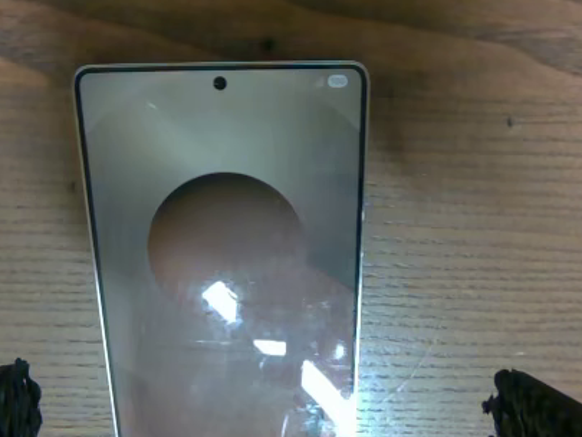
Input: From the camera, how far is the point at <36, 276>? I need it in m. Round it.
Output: Roughly 0.14 metres from the viewpoint.
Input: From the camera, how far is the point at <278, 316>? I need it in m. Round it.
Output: Roughly 0.14 metres from the viewpoint.
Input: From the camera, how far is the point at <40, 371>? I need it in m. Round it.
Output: Roughly 0.15 metres from the viewpoint.
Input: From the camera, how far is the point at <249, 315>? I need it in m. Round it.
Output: Roughly 0.14 metres from the viewpoint.
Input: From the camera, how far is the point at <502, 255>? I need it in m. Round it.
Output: Roughly 0.15 metres from the viewpoint.
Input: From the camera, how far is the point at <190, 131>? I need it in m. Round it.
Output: Roughly 0.13 metres from the viewpoint.
